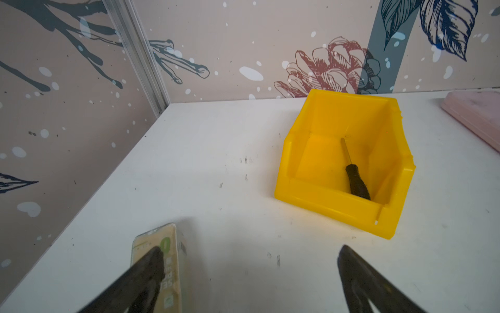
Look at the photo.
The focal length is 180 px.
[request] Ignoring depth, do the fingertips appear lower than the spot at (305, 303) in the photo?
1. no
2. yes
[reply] 1.
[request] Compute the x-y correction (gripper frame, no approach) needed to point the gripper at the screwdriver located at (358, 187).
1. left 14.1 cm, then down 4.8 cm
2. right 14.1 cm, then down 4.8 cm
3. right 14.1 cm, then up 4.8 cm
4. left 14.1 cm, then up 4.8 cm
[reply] 2.
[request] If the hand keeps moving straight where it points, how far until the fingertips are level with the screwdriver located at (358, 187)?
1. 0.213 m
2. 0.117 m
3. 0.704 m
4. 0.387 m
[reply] 2.
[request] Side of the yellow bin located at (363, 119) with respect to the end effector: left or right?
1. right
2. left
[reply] 1.
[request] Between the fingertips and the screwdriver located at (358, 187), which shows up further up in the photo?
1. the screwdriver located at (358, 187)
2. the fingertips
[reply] 1.
